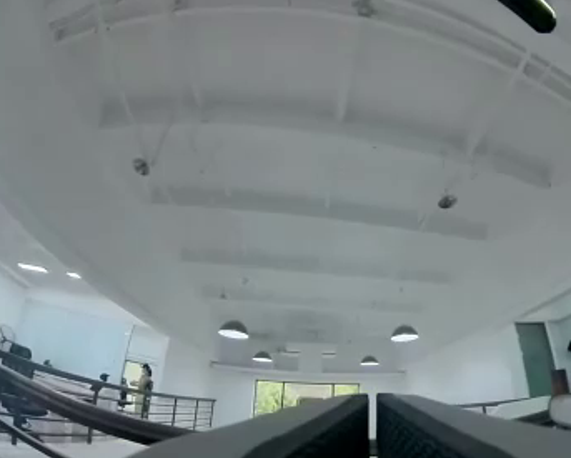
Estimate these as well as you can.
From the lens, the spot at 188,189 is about 13 ft away.
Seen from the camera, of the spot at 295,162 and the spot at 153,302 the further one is the spot at 153,302.
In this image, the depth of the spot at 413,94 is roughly 7 ft.
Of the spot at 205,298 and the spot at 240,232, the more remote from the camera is the spot at 205,298.
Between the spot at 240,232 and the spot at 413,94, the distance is 11 ft.
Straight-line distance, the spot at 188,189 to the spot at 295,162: 6 ft.
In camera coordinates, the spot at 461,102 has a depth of 6 ft.
